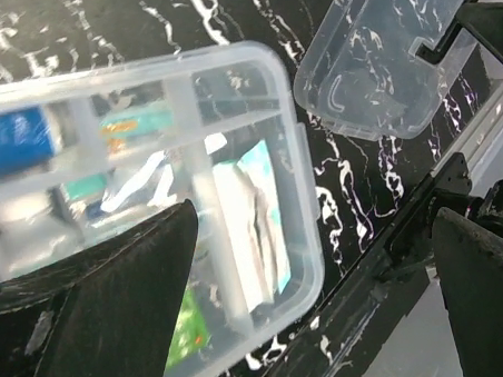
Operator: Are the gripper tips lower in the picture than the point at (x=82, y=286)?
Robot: No
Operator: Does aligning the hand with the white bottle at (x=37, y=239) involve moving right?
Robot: No
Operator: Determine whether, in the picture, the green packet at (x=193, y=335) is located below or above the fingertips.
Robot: Below
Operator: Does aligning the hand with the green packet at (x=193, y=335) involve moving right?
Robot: No
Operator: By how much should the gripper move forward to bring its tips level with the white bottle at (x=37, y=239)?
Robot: 44 mm
